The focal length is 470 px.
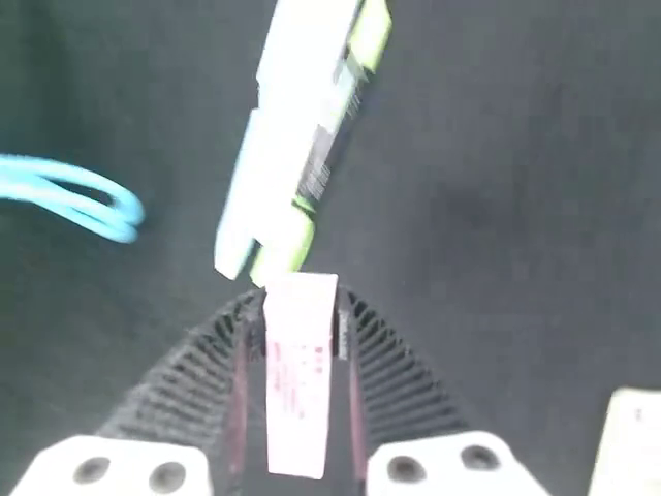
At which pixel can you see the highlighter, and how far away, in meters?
[367, 25], 0.218 meters

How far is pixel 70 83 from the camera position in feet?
0.692

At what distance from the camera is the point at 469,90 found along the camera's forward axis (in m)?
0.228

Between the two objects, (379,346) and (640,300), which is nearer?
(379,346)

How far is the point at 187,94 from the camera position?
216 millimetres

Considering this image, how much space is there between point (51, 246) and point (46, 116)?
0.194ft

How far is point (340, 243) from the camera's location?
231 mm

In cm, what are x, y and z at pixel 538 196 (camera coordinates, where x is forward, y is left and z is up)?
(23.8, -10.8, 2.3)

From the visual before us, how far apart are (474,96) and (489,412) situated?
0.535ft

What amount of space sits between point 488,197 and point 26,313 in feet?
0.752

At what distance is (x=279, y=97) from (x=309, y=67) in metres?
0.019

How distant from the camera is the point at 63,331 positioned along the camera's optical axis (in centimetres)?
22.4

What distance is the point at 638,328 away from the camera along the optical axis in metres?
0.252

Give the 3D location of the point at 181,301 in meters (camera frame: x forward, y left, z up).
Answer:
(0.227, 0.069, -0.029)

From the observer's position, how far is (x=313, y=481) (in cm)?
24.6

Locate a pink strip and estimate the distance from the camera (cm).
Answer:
[301, 383], 12.4 cm

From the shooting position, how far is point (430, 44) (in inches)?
8.79

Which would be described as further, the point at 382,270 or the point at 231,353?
the point at 382,270
